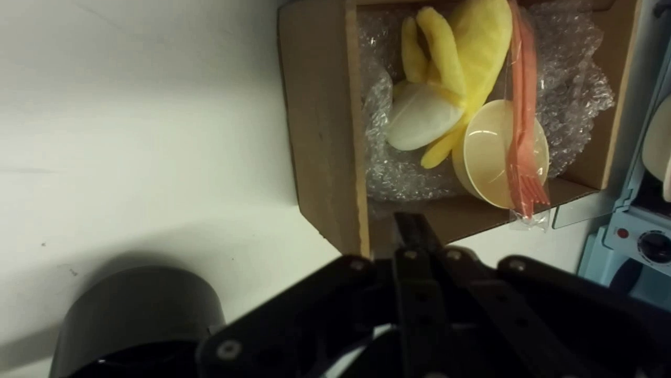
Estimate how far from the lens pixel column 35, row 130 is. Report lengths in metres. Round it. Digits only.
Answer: 0.24
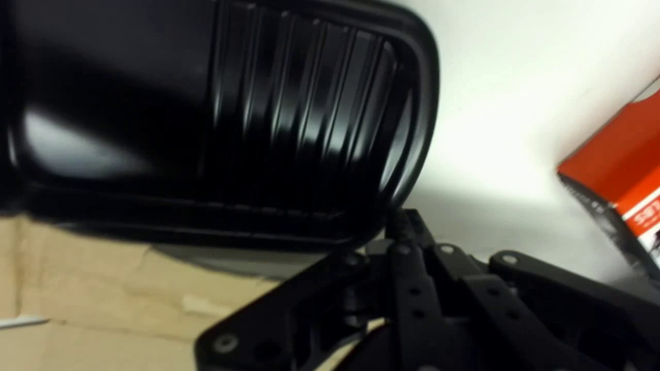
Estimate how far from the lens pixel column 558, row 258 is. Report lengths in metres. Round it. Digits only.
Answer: 0.34
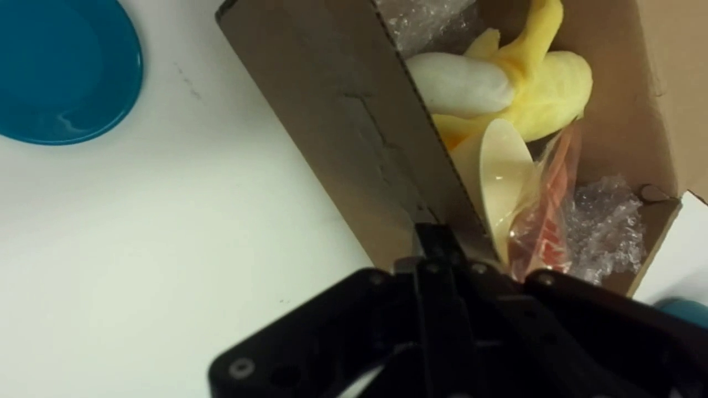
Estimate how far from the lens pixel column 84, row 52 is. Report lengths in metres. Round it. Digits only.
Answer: 0.22
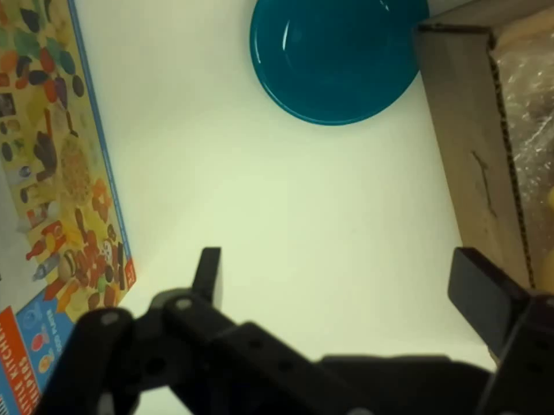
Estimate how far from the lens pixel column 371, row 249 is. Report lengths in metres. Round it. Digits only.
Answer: 0.31
